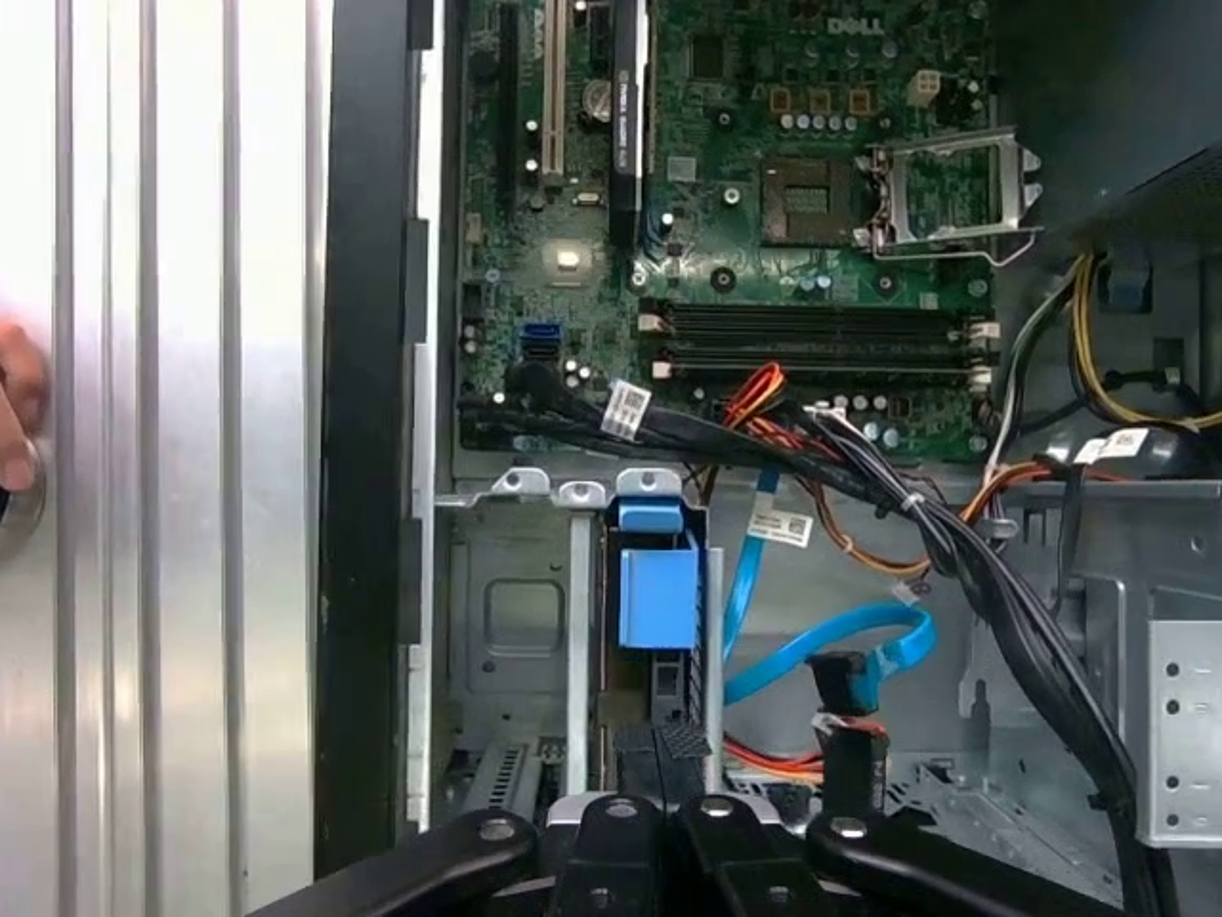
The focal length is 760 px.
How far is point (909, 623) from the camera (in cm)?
22.7
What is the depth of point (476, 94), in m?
0.348
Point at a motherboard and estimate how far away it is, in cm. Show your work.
Pixel: (715, 190)
Opposite edges: (462, 222), (993, 233)
Size in pixels = √((993 - 462)² + (233 - 222)²) = 531 px
Physical size ≈ 23.3 cm
Depth = focal length × physical size / size in pixels = 760 × 23.3 / 531 = 33.3 cm
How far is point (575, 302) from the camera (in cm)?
34.5
